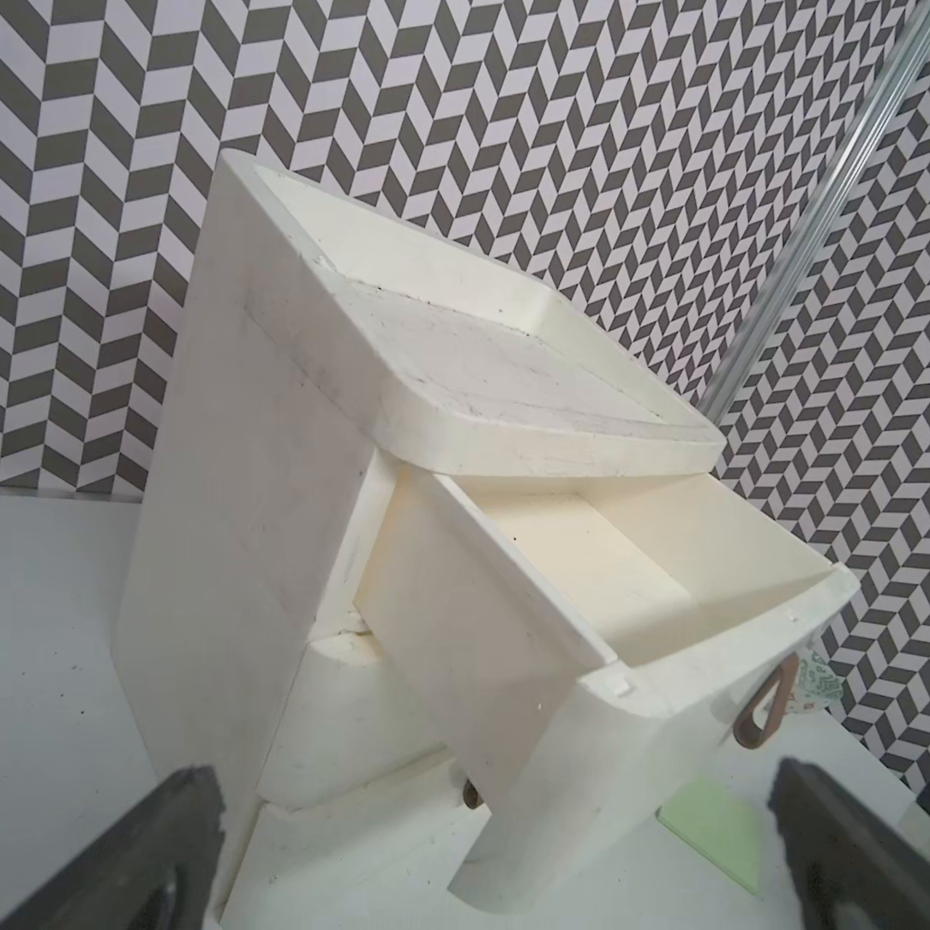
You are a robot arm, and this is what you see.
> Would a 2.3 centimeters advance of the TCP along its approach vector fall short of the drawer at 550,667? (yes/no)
yes
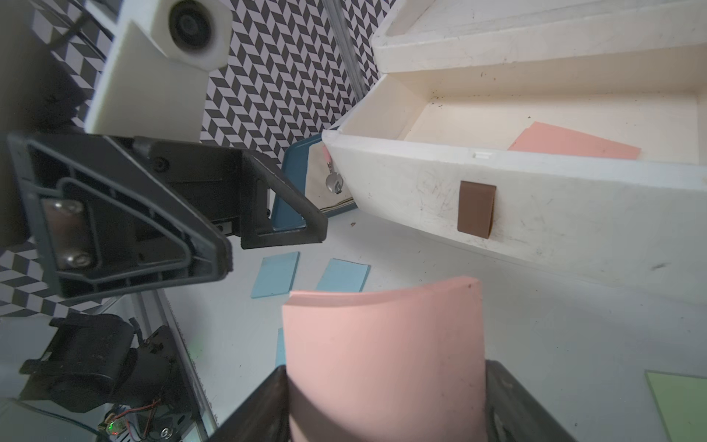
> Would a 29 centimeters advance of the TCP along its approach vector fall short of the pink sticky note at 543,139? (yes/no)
no
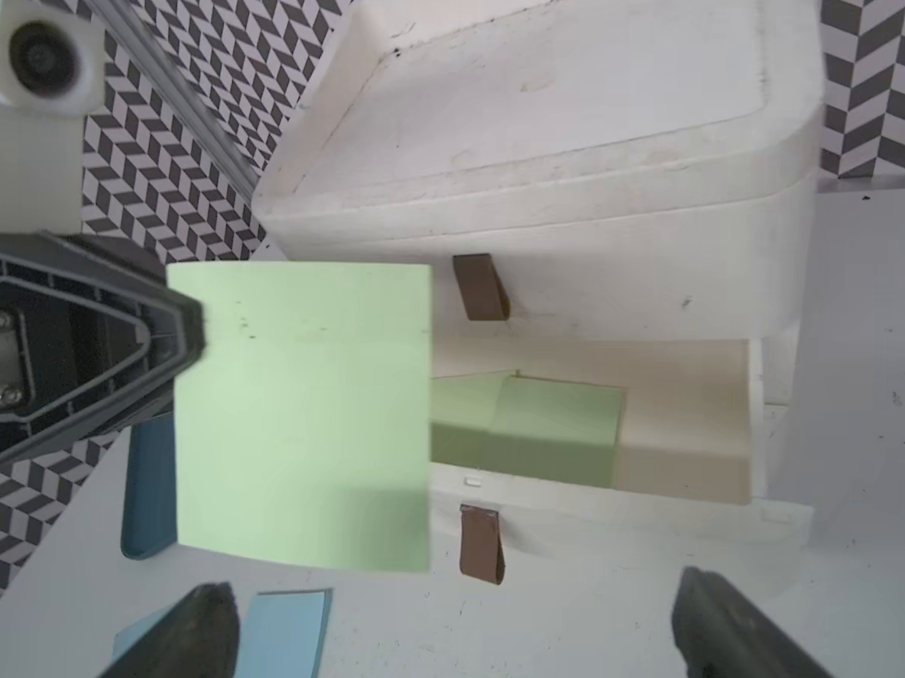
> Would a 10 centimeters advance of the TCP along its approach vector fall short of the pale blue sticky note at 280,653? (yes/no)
yes
